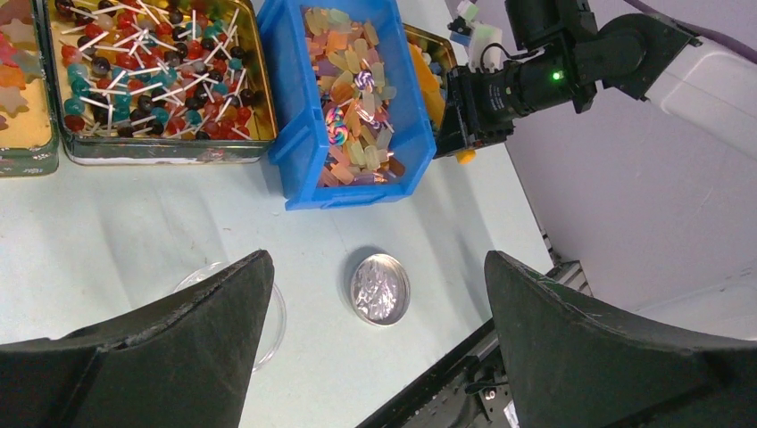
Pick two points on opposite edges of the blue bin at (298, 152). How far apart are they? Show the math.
True size ~ 16.3 cm
Opposite edges: (275, 106), (420, 93)
Size in pixels = sqrt((420 - 275)**2 + (106 - 93)**2) = 146 px
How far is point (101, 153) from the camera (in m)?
0.311
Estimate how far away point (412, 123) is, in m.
0.445
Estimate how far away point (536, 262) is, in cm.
70.0
